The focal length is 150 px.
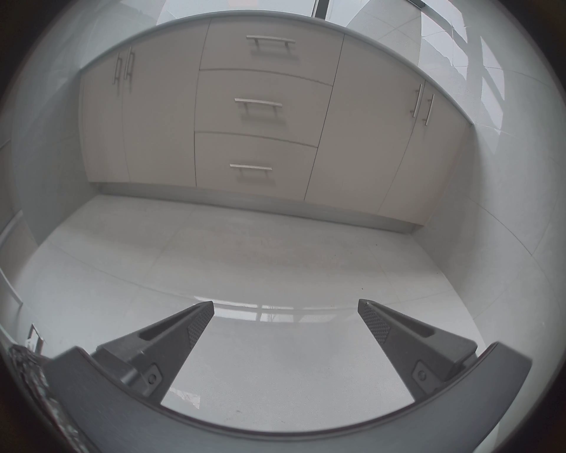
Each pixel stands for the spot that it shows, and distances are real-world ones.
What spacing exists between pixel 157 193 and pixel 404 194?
1211mm

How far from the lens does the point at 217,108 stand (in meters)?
0.407

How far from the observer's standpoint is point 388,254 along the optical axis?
630 millimetres

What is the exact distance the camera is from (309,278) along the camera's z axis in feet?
1.483

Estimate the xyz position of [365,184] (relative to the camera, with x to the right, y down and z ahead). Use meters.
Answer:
(0.349, -0.177, 0.585)

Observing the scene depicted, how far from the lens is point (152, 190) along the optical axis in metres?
0.603

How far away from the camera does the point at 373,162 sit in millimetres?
529

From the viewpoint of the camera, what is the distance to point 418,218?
697 mm

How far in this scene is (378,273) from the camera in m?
0.515

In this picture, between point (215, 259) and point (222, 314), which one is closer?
point (222, 314)

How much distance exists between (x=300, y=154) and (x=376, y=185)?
1.176ft

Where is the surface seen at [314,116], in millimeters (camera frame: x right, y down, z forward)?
(107, -370, 438)

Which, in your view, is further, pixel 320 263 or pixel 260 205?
pixel 260 205

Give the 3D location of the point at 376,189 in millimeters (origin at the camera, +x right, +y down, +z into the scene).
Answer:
(413, -164, 597)

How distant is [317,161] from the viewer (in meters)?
0.531

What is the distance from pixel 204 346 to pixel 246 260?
268 mm

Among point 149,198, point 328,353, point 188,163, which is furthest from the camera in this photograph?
point 149,198

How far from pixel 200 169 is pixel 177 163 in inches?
4.07

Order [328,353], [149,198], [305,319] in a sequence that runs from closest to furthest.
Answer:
[328,353], [305,319], [149,198]

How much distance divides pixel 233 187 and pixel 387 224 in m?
0.838

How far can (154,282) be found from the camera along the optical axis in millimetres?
323

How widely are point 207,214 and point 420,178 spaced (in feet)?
3.311

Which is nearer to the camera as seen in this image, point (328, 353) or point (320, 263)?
point (328, 353)
